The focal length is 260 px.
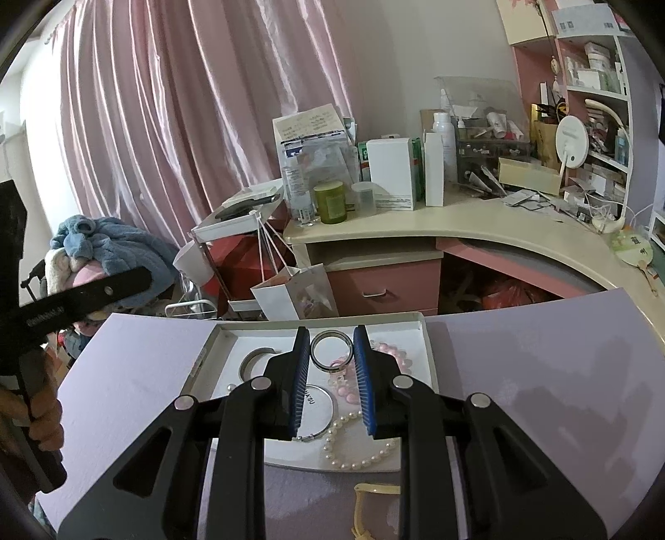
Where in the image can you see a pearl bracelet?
(358,449)

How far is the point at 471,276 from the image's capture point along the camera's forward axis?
32.98 inches

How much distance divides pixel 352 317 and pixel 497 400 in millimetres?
202

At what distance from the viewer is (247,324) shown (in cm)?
35.0

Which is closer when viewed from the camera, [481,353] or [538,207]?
[481,353]

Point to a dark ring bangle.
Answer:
[331,349]

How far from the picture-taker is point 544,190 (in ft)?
1.799

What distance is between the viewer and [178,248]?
1.087 meters

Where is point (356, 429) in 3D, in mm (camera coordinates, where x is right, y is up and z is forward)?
(24, -158, 218)

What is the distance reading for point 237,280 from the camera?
701mm

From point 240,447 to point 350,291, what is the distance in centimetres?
66.8

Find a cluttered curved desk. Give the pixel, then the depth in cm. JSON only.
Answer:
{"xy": [456, 220], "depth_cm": 55.6}

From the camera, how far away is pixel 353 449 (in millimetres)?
200

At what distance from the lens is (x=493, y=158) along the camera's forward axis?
66.5 cm

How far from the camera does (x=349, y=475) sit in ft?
0.589

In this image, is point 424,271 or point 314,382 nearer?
point 314,382

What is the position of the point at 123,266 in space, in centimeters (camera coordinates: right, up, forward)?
(-82.4, 1.5, 76.2)

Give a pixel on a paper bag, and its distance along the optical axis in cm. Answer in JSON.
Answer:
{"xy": [296, 292], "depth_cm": 62.2}

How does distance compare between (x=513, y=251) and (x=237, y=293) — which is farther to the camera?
(x=237, y=293)

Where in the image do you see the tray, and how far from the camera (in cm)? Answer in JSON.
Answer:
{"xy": [224, 332], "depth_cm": 36.0}

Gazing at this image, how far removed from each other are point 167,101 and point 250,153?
424mm

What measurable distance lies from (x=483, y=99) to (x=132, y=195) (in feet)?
5.193
